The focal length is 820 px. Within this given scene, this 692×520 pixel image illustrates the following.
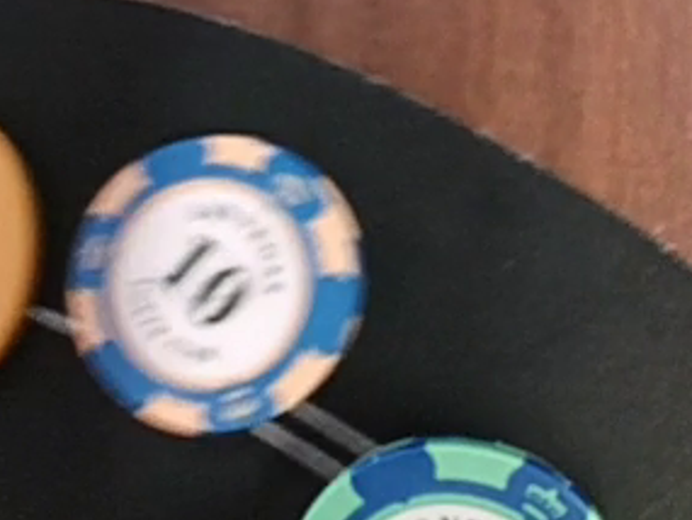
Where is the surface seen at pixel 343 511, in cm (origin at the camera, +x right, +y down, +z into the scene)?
(-0.1, 2.8, 8.8)

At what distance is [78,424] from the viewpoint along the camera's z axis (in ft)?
0.384

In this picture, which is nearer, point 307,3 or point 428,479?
point 428,479

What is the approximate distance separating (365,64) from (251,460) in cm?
5.9

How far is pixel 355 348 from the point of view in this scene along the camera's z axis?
0.364ft

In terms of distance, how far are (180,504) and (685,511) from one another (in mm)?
70

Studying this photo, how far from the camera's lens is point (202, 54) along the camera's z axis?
0.391 ft

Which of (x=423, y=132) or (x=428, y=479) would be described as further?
(x=423, y=132)

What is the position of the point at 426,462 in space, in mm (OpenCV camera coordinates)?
(8, 22, 87)

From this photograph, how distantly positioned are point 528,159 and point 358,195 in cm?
2.4

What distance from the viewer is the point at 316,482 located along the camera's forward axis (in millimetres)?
110

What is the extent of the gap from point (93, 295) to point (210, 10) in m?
0.047

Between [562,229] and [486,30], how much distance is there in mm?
32

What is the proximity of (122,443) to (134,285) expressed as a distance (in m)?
0.025

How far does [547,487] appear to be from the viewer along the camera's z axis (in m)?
0.083

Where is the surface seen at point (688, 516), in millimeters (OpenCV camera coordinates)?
(45, 36, 101)

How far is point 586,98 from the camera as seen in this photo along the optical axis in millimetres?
111

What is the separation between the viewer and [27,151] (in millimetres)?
123

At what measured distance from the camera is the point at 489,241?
11.0 centimetres

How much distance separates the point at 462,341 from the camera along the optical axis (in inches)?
4.29
